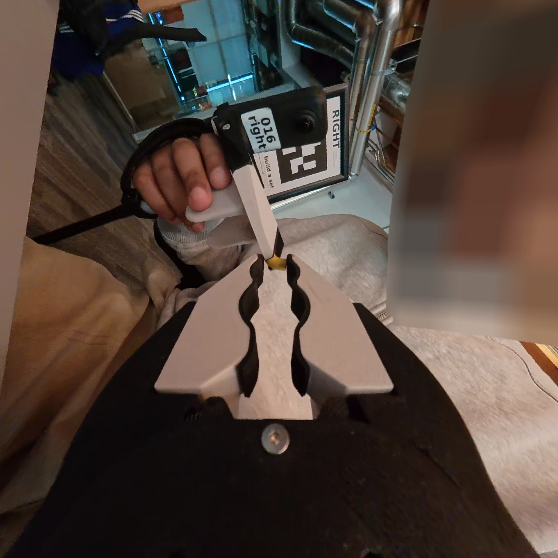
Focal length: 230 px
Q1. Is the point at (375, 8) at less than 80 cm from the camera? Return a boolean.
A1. false

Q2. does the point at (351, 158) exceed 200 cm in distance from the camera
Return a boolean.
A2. true

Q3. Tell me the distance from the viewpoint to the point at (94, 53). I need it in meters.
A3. Roughly 1.384 m from the viewpoint.

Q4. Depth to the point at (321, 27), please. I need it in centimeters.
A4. Roughly 293.2 cm.

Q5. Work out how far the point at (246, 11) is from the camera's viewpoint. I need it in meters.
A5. That's 4.640 m.

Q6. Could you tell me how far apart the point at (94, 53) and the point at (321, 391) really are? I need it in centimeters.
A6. Close to 219.4 cm.

